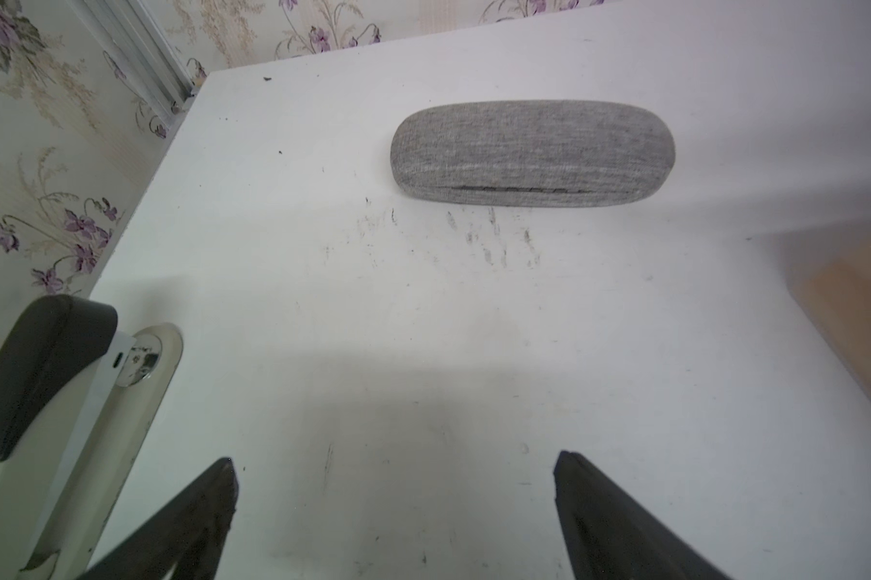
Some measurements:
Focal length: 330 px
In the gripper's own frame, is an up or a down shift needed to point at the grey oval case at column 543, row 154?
The gripper should go up.

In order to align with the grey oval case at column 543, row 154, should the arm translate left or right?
Going by the photo, right.

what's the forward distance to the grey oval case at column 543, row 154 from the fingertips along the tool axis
About 12.7 centimetres along the axis.

